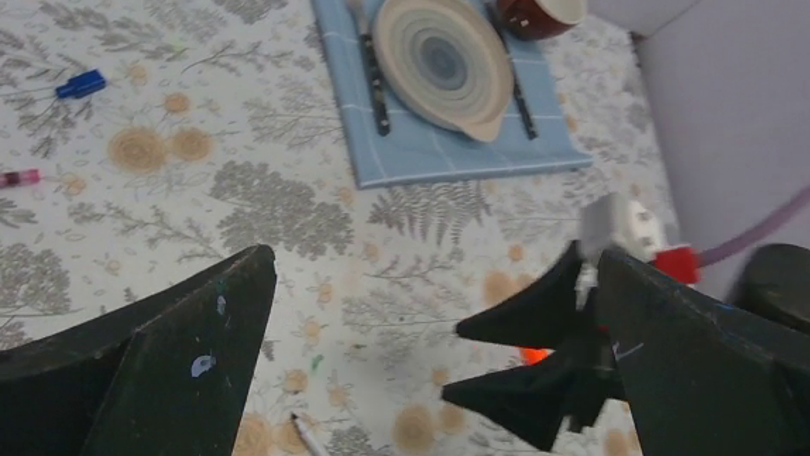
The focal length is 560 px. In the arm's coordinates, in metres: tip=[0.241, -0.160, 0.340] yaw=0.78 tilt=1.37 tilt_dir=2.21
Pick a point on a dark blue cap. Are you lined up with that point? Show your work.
Dark blue cap: at (86, 84)
Spot straight below the gripper: (178, 384)
Error right in the image ≈ -0.111 m
Error up in the image ≈ 0.209 m
Image right, in the arm's axes = (cos(yaw), sin(yaw)) = (cos(0.78), sin(0.78)) = (0.711, 0.703)
Image up, in the arm's axes = (-sin(yaw), cos(yaw)) = (-0.703, 0.711)
Move = error right × image right + error up × image up = -0.111 × (0.711, 0.703) + 0.209 × (-0.703, 0.711) = (-0.226, 0.071) m
Target = tip + move = (0.241, -0.160) + (-0.226, 0.071) = (0.015, -0.089) m
Length of the move = √((-0.226)² + 0.071²) = 0.237 m
Lined up (within 0.02 m)? 0.237 ≥ 0.02, so no
